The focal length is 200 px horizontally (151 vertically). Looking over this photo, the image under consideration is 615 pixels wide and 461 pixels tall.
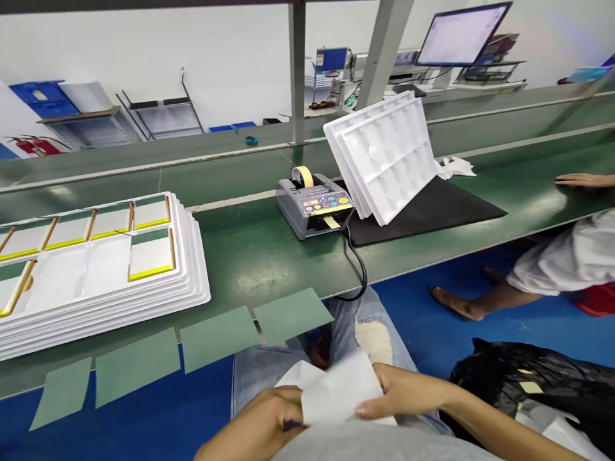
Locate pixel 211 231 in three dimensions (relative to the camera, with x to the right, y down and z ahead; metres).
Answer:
(-0.252, 0.004, 0.494)

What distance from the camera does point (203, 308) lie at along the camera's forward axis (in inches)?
14.05

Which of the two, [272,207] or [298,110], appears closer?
[272,207]

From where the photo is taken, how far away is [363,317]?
499 mm

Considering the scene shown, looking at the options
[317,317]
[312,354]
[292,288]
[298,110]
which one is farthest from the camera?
[298,110]

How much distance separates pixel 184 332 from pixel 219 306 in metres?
0.07

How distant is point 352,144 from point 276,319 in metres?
0.46

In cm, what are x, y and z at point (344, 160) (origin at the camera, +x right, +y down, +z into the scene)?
(7.3, -19.0, 42.3)

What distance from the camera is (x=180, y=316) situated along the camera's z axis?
34.3 cm

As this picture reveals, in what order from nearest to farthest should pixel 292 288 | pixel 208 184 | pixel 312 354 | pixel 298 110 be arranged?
pixel 292 288 → pixel 312 354 → pixel 208 184 → pixel 298 110

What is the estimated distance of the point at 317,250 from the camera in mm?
477

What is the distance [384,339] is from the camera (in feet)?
1.51

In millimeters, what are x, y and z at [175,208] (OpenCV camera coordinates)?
(-288, -65, 399)

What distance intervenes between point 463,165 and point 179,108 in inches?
133.82

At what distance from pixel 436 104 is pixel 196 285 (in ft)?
8.31

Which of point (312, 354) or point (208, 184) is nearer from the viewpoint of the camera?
point (312, 354)

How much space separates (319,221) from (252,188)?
353 millimetres

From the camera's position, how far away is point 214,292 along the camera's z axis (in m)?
0.38

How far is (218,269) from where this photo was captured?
0.42 meters

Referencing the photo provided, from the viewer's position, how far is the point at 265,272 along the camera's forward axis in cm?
41.9

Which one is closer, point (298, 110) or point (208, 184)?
point (208, 184)

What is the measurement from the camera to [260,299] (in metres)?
0.37

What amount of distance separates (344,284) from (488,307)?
1.17 meters
